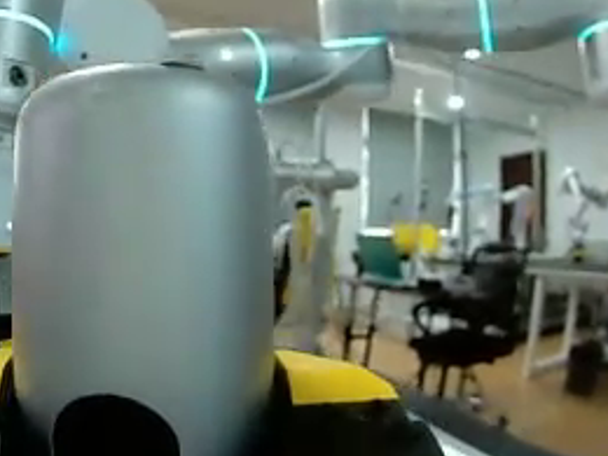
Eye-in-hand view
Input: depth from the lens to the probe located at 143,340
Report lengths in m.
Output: Around 0.07 metres
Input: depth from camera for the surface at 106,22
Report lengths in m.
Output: Around 0.36 metres
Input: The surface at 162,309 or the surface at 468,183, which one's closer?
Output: The surface at 162,309
